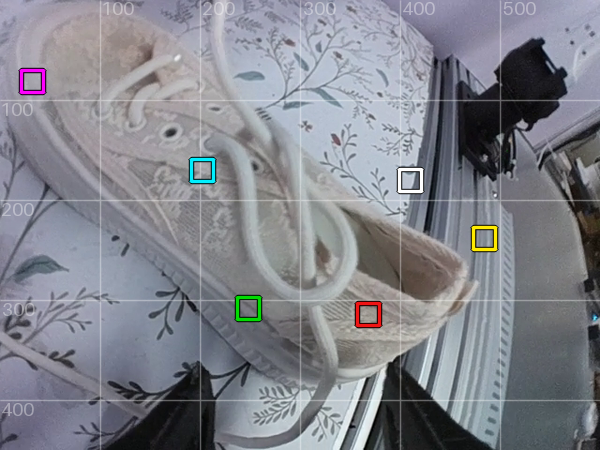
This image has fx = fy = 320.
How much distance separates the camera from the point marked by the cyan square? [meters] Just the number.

0.097

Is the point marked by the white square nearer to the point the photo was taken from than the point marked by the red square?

No.

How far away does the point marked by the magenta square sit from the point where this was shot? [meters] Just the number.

0.090

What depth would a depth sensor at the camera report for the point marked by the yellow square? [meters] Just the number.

0.288

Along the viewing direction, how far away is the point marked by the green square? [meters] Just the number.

0.107

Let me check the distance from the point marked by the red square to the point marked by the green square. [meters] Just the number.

0.041

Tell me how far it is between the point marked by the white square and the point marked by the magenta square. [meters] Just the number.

0.264

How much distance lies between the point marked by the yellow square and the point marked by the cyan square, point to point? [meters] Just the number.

0.293

